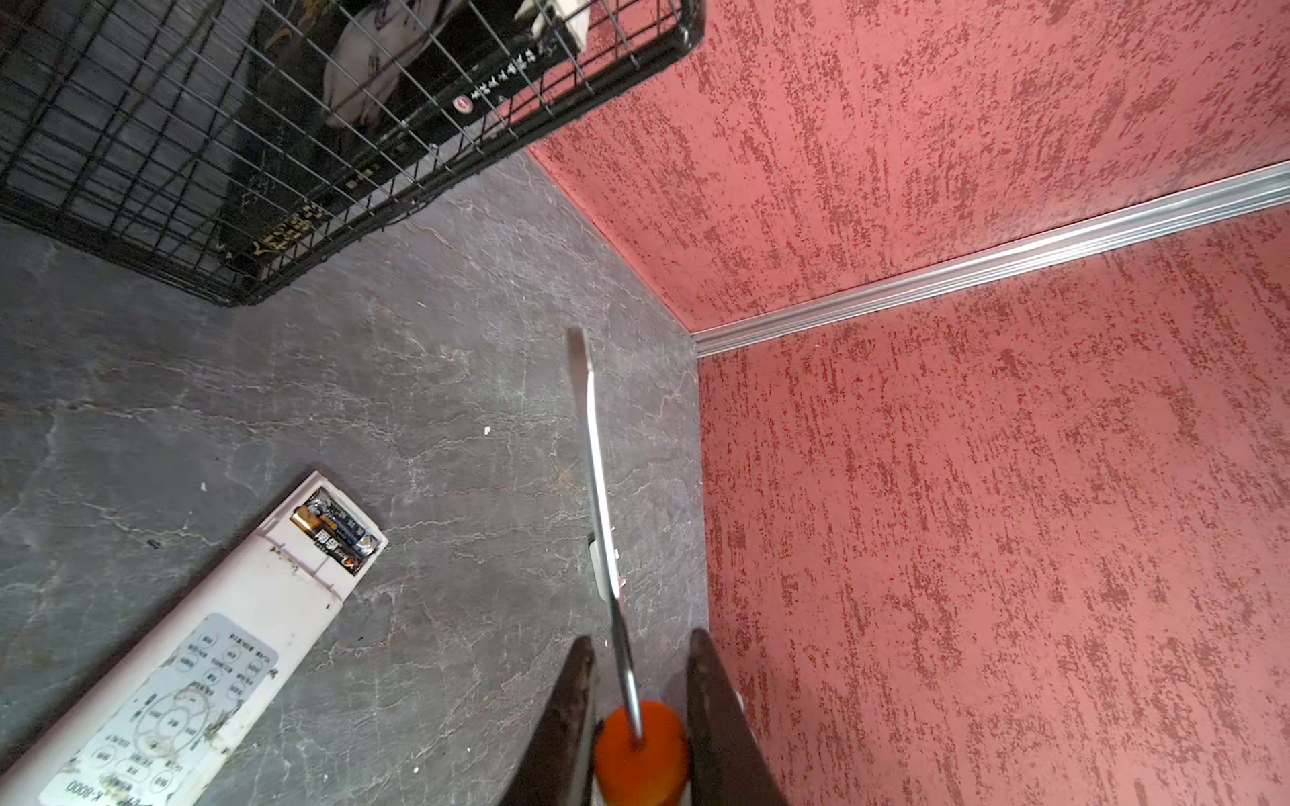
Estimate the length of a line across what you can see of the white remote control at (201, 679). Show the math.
True size ≈ 5.4 cm
Edges: (153, 629), (249, 728)
Apparent size = sqrt((249 - 153)^2 + (728 - 629)^2) = 138 px
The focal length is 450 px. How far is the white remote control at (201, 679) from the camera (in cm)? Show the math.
Depth = focal length * true size / apparent size = 450 * 5.4 / 138 = 17.6 cm
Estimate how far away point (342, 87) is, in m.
0.184
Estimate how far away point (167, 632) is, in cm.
17.5
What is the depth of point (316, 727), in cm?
22.5
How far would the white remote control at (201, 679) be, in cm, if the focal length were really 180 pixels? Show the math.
Depth = focal length * true size / apparent size = 180 * 5.4 / 138 = 7.0 cm
